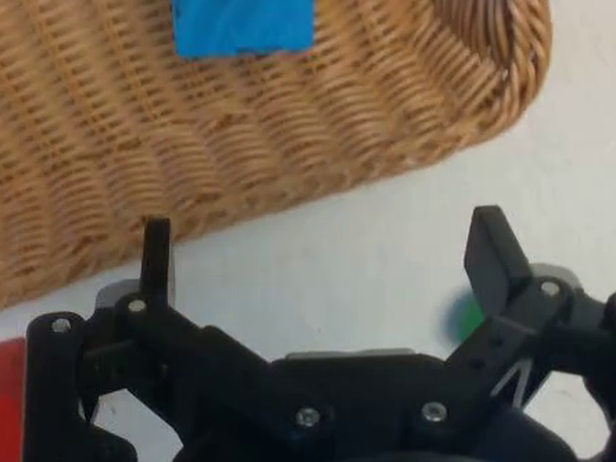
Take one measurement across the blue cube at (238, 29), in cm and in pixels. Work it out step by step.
Physical size ≈ 5.0 cm
Edge pixels: (174, 29), (315, 29)
Apparent size = 315 - 174 = 141 px
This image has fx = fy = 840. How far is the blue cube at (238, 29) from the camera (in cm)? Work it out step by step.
Depth = focal length · physical size / apparent size = 840 · 5.0 / 141 = 29.8 cm
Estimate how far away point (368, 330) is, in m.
0.454
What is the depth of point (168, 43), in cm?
35.3
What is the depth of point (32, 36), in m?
0.348
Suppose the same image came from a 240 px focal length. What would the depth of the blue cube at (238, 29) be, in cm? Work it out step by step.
Depth = focal length · physical size / apparent size = 240 · 5.0 / 141 = 8.5 cm
